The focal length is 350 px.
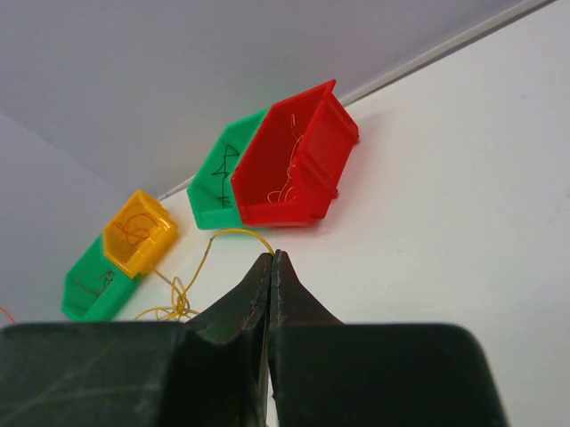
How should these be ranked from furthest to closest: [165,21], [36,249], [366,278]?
[36,249]
[165,21]
[366,278]

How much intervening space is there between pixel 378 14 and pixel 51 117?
725 millimetres

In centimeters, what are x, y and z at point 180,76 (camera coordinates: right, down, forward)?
(-18.8, -24.8, 61.8)

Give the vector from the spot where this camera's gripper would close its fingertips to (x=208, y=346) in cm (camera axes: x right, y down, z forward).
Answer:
(-0.4, -0.4, -10.8)

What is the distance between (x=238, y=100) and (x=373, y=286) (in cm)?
45.2

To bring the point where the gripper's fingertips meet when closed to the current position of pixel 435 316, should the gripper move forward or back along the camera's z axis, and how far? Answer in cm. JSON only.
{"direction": "forward", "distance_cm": 11.1}

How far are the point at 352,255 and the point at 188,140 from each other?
0.521 m

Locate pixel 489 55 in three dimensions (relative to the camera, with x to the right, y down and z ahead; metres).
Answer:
(0.230, -0.183, 0.396)

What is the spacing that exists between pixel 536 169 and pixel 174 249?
560mm

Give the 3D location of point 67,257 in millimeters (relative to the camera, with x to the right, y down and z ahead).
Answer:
(-518, 98, 823)

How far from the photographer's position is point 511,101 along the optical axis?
13.17 inches

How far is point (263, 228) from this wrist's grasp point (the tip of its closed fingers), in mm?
343

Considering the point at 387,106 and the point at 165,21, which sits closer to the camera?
the point at 387,106

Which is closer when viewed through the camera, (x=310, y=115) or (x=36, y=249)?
(x=310, y=115)

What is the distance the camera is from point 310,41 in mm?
518

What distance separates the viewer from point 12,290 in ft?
2.398

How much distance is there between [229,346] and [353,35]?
1.776ft

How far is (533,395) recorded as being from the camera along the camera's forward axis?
0.645ft

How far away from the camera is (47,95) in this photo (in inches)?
28.77

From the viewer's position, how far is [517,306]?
0.229 meters

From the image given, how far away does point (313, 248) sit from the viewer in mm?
397

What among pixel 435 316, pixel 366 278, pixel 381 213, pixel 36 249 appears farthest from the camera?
pixel 36 249

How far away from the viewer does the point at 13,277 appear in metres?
0.737

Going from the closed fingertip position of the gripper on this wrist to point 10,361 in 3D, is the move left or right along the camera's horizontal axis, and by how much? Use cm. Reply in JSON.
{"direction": "left", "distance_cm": 2.0}

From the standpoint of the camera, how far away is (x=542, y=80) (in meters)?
0.325

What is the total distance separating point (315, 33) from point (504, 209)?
37.3 centimetres
